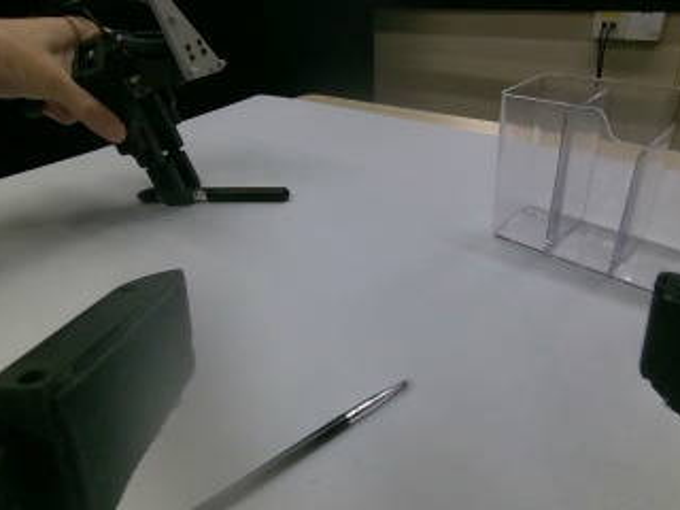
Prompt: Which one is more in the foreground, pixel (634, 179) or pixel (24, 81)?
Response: Pixel (634, 179).

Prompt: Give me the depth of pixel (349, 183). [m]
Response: 0.419 metres.

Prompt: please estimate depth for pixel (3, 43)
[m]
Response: 0.328 metres.

